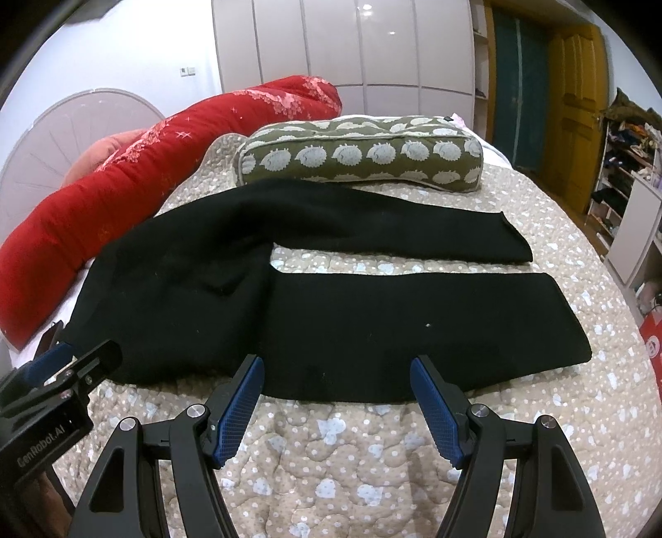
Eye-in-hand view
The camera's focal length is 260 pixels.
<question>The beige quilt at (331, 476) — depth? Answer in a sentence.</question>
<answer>The range from the camera to the beige quilt at (331, 476) is 4.8 inches.</answer>
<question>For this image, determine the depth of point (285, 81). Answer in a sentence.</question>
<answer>The scene depth at point (285, 81) is 34.1 inches.</answer>
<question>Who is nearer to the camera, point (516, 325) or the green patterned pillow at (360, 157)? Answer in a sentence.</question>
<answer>Of the two, point (516, 325) and the green patterned pillow at (360, 157), the one nearest the camera is point (516, 325).</answer>
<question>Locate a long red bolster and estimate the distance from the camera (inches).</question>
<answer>(137, 182), 14.2 inches</answer>
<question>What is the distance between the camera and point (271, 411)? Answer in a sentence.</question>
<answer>The distance between the camera and point (271, 411) comes out to 6.0 inches.</answer>
